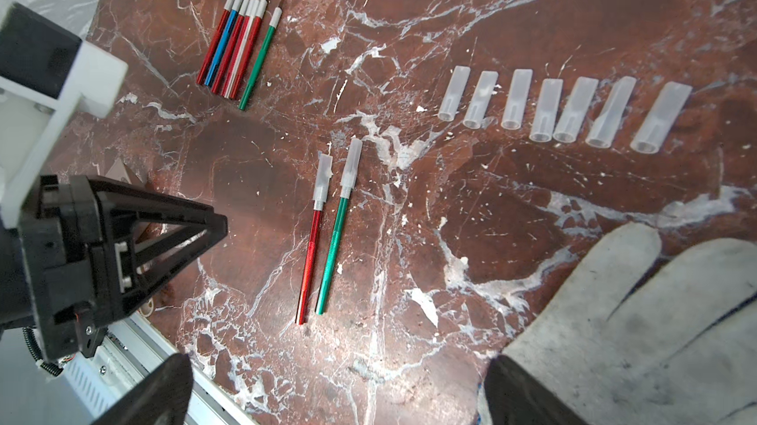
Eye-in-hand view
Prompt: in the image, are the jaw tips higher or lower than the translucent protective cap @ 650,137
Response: Lower

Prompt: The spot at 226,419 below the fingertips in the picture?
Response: Yes

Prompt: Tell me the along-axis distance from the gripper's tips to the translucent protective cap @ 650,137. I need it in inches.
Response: About 4.3 inches

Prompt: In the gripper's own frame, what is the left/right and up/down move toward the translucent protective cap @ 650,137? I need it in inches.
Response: 7.1 inches to the right / 1.5 inches up

